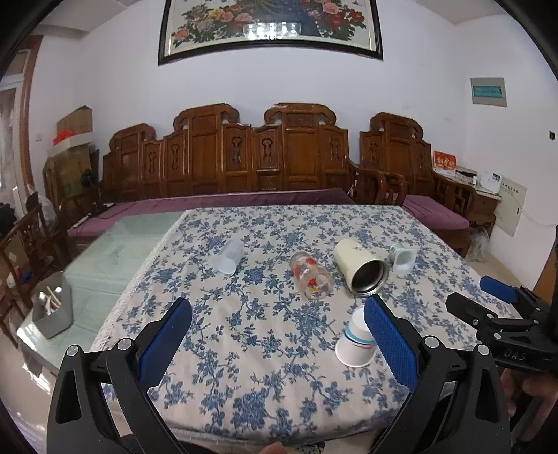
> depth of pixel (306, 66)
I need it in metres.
1.21
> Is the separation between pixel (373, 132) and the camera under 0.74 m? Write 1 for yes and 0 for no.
0
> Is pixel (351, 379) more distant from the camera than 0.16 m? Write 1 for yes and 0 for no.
1
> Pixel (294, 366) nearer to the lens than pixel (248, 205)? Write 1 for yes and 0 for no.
1
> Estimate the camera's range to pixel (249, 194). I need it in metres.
1.41
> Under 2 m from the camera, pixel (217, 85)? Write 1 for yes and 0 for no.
1
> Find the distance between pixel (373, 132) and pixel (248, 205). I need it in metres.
1.11
